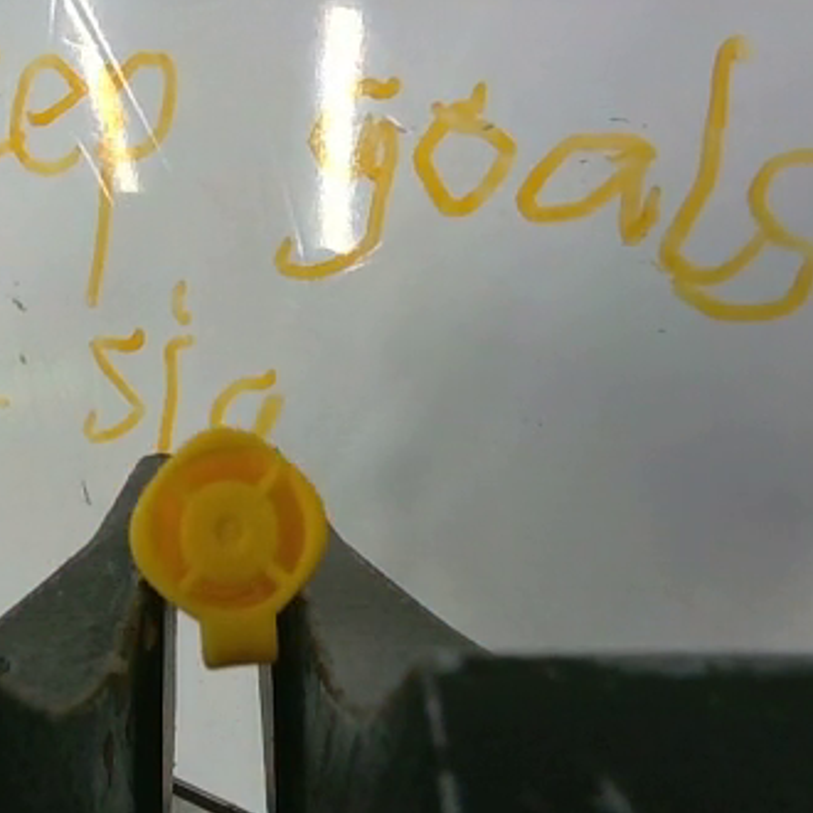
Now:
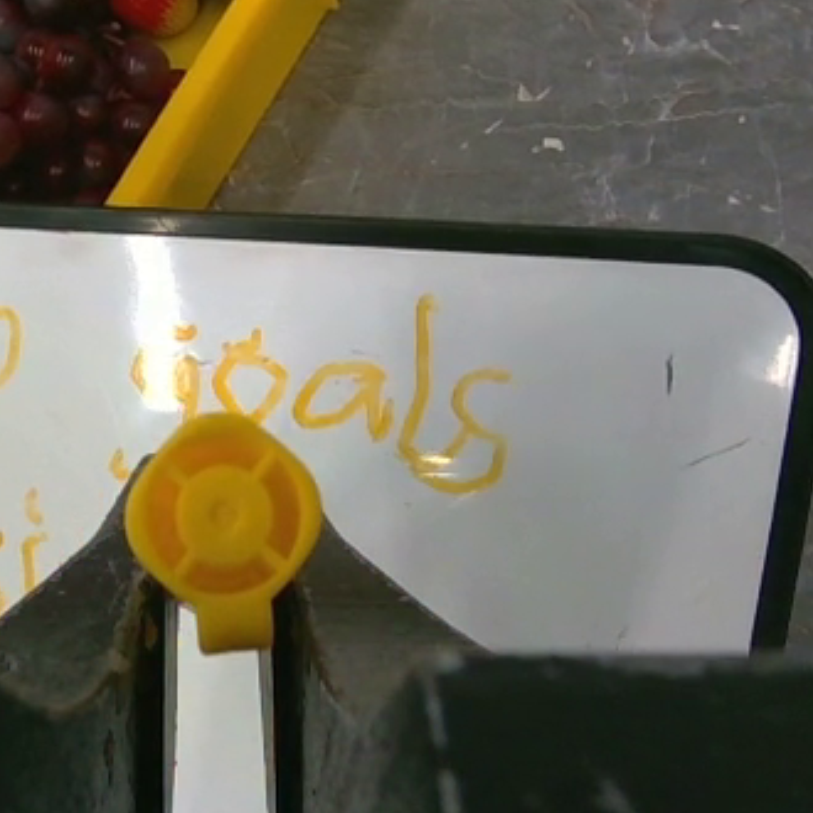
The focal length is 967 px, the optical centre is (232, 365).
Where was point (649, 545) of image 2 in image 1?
out of view
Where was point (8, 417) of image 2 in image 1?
[157, 192]
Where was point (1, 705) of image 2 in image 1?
on the gripper
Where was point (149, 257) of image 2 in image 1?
out of view
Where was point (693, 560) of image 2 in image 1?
out of view
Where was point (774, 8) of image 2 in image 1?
out of view
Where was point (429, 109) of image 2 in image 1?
out of view
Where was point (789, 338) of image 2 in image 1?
out of view
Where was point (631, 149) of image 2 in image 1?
out of view
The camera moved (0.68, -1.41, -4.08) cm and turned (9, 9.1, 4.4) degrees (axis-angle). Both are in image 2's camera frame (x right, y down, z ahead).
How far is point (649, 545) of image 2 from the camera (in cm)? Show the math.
In image 1: out of view, so can't triangulate
Estimated depth ≈ 18.8 cm
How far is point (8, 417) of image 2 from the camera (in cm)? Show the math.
In image 1: (157, 192)
Lens distortion: small
Without the rotation = (157, 192) rotated by (-9, -9.1, -4.4) degrees = (-6, 356)
Shift in y = 356 − 417 = -61 px
Pixels from centre = 356 − 365 = -9 px
Depth = (focal length × move down − pixels from centre × move ahead) ÷ shift = (967 × (-1.41) − (-9) × (-4.08)) ÷ (-61) = (-1363.47 − 36.72) ÷ (-61) = -1400.19 ÷ (-61) = 23.0 cm
